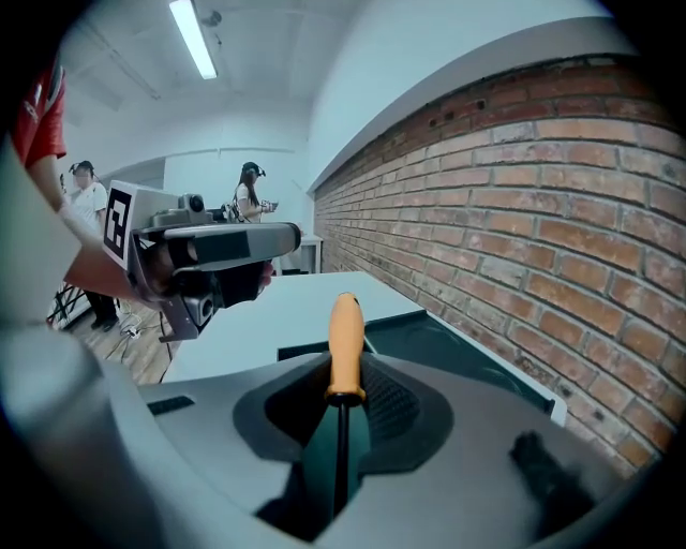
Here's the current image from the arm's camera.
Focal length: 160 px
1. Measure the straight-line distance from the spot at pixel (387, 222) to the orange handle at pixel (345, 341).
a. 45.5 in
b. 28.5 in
b
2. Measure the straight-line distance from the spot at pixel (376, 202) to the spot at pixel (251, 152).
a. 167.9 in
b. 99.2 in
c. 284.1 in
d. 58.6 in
b
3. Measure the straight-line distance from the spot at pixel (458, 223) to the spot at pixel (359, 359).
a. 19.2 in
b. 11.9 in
a
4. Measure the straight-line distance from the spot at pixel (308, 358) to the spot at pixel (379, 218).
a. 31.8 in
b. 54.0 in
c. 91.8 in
a
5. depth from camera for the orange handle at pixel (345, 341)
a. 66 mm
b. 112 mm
b
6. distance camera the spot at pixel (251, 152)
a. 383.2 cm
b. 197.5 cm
b
